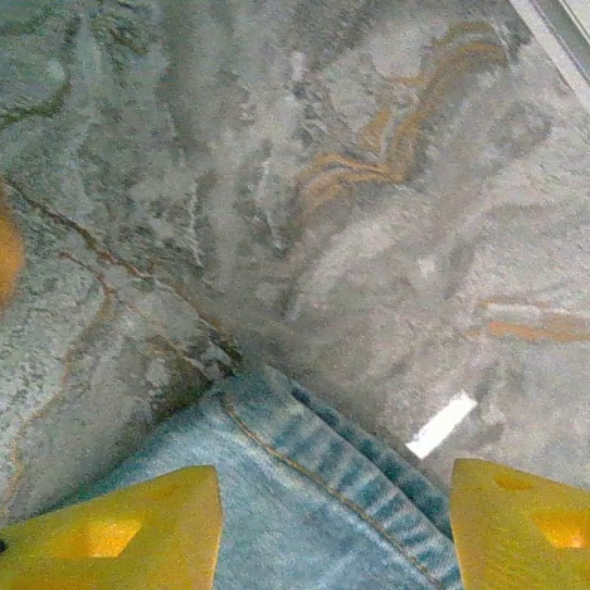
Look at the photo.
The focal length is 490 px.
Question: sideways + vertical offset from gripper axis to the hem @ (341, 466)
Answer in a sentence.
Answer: Go 0.3 cm right and 4.0 cm down.

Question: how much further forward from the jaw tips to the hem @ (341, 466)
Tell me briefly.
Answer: 4.7 cm forward.

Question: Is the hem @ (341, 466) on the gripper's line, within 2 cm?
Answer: no

